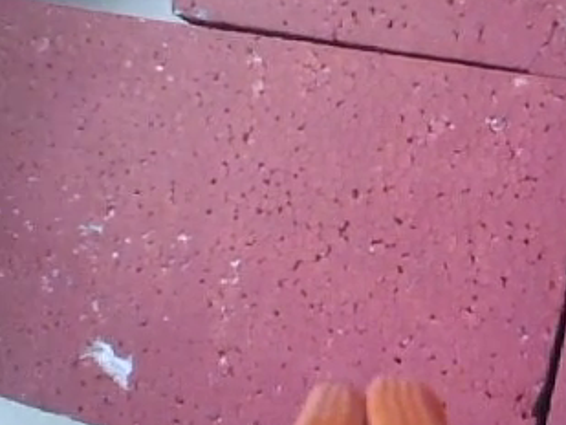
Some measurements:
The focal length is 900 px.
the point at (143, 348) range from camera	26.1cm
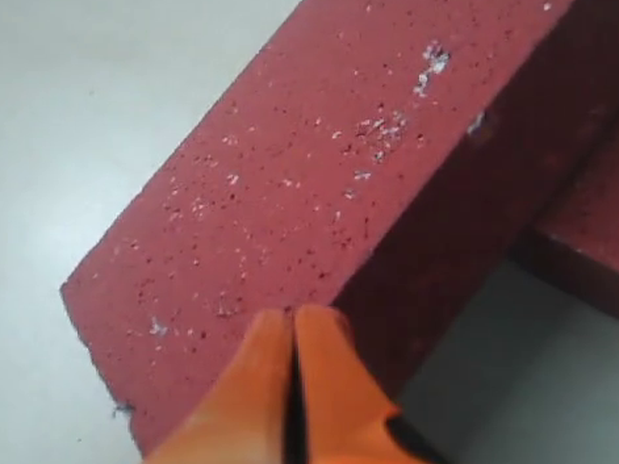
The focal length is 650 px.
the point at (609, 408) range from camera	19.0cm
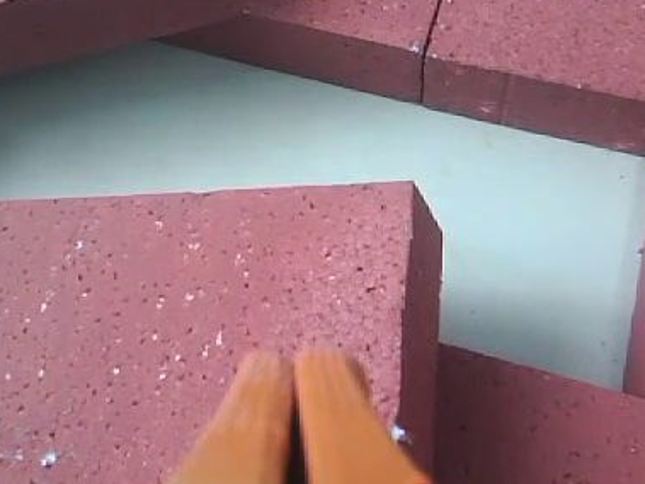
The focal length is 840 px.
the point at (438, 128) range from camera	40.8cm
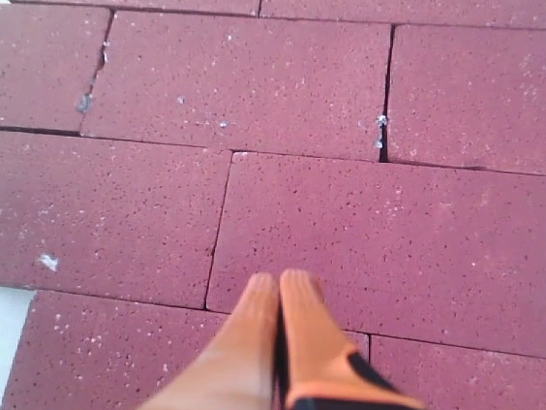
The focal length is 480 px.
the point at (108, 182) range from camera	37.1cm
